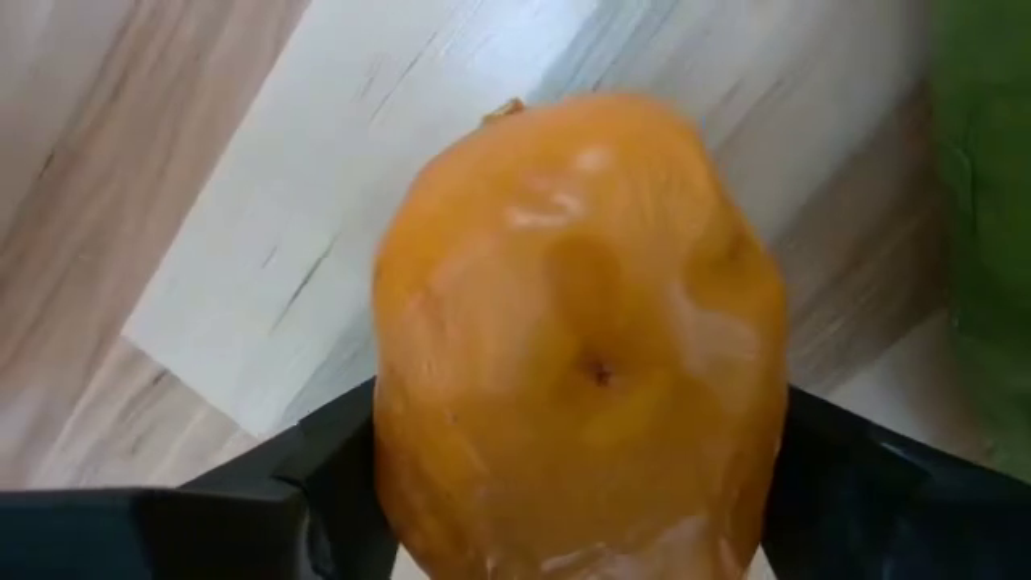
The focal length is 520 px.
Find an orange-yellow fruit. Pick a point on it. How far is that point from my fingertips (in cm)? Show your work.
Where the fingertips would meet: pixel (569, 386), depth ≈ 11.0 cm
Orange-yellow fruit: pixel (577, 295), depth ≈ 6.2 cm
Forward = object depth - fingertip depth = 6.2 - 11.0 = -4.8 cm
Right of the fingertips ≈ -0.3 cm
Down from the fingertips ≈ -1.9 cm
Straight-line distance = sqrt(forward^2 + right^2 + down^2) = sqrt((-4.8)^2 + (-0.3)^2 + (-1.9)^2) = 5.2 cm
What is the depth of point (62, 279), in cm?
12.7
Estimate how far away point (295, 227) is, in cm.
11.5
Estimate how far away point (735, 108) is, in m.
0.097
